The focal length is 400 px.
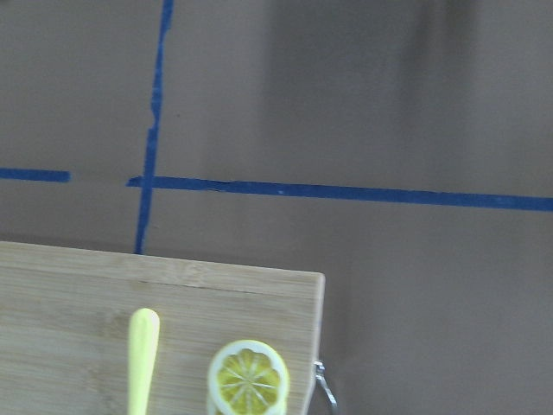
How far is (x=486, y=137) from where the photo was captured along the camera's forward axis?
11.79 inches

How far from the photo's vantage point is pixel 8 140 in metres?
0.359

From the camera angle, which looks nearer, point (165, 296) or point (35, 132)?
point (165, 296)

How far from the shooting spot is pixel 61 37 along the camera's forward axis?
358 mm

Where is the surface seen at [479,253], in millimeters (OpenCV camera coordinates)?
(149, 35, 296)

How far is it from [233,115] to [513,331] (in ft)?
0.881

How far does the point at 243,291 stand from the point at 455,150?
7.60 inches

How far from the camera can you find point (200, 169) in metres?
0.330

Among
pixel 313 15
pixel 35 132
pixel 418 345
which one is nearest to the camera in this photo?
pixel 418 345

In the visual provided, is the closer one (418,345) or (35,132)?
(418,345)

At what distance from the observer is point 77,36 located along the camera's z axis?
356mm

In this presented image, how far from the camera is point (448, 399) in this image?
0.292 metres

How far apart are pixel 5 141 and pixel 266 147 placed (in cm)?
24.0

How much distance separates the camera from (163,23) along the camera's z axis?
1.127ft

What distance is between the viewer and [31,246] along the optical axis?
33.1 centimetres

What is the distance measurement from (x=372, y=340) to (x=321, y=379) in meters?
0.048

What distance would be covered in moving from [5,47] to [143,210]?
0.207 metres

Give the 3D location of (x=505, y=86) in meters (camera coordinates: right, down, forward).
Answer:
(0.171, -0.090, 0.300)

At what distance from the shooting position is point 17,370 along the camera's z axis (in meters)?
0.323

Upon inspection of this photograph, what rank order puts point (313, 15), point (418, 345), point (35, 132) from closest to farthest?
point (418, 345) → point (313, 15) → point (35, 132)

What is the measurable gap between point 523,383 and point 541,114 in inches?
7.73

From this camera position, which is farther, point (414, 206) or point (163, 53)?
point (163, 53)

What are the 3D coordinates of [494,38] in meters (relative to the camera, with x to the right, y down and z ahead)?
(0.165, -0.128, 0.303)
